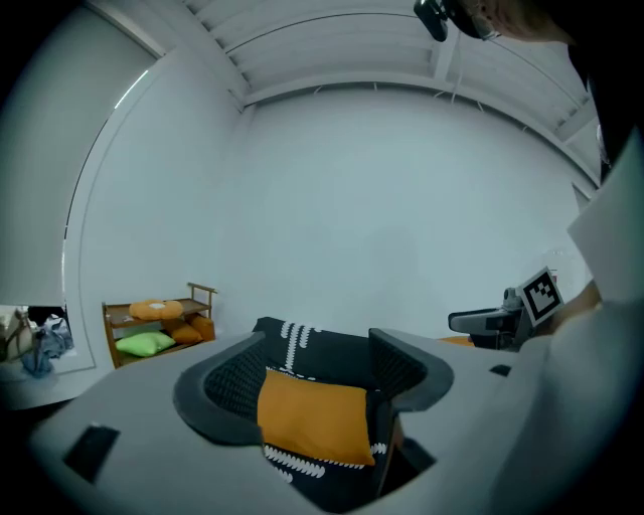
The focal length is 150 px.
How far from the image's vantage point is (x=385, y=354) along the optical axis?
7.0cm

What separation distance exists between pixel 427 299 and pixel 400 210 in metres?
0.543

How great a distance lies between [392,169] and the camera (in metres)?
0.860

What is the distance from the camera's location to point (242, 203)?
1.107 m

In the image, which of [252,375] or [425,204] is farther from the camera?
[425,204]

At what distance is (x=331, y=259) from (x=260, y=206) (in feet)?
2.188

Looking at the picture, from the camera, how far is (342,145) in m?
0.957

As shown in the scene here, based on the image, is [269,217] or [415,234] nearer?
[415,234]

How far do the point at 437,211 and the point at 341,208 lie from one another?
60.0 cm

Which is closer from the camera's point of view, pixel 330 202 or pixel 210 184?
pixel 330 202

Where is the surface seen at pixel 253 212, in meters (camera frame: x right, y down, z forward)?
(-0.507, -0.351, 1.070)

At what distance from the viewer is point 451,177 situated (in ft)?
2.488

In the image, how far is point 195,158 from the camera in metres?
0.884

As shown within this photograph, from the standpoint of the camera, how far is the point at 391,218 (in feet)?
2.755

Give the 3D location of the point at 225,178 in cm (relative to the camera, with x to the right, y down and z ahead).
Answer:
(-87.6, -75.1, 118.6)

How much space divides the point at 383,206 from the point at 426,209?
10.49 inches

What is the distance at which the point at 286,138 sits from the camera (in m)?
1.079

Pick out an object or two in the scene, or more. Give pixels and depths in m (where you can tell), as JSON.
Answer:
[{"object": "shelf", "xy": [155, 326]}, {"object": "cushion", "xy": [312, 417]}, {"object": "dark sofa", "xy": [322, 347], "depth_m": 0.790}]
